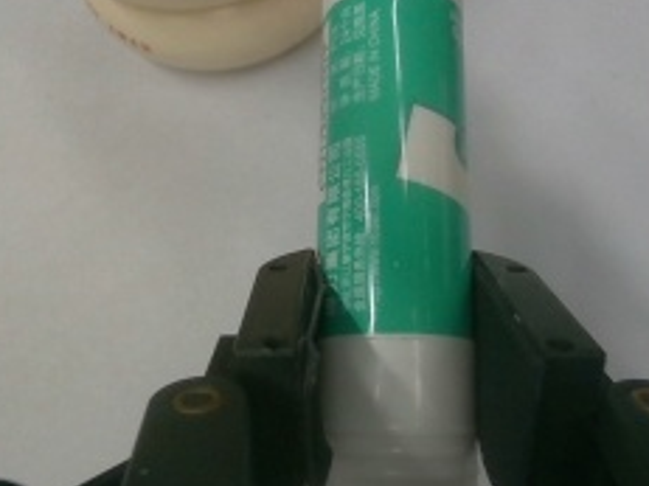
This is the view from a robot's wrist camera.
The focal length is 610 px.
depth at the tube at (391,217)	3.7 inches
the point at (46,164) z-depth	8.7 inches
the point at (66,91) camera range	9.1 inches
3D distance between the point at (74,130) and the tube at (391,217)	6.7 inches
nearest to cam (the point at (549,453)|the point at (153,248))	the point at (549,453)
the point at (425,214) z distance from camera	3.7 inches
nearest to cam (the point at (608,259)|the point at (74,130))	the point at (608,259)
